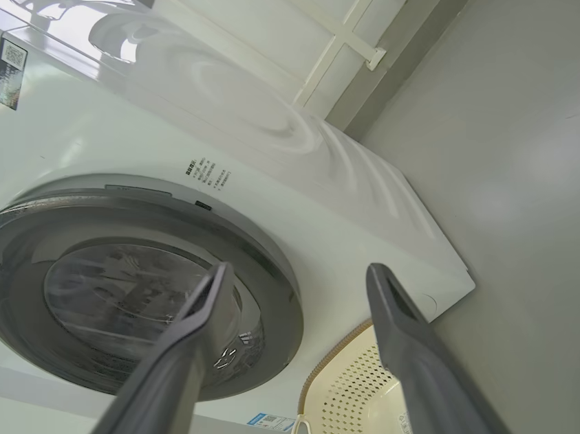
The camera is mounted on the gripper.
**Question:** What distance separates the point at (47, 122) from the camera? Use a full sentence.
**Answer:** From where the picture was taken, the point at (47, 122) is about 34.8 centimetres away.

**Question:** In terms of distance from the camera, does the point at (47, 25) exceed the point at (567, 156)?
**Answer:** no

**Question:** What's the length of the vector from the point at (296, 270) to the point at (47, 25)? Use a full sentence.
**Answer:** The point at (296, 270) and the point at (47, 25) sit about 42.3 centimetres from each other.

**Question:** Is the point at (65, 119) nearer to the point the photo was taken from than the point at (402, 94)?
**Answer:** yes

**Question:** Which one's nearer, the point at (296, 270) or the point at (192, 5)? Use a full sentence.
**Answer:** For the point at (296, 270) versus the point at (192, 5), closer to the camera is the point at (296, 270).

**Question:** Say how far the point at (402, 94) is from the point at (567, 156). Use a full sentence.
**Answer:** Between the point at (402, 94) and the point at (567, 156), the distance is 61.0 centimetres.

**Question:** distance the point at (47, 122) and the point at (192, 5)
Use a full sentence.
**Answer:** The vector from the point at (47, 122) to the point at (192, 5) has a length of 85.6 centimetres.

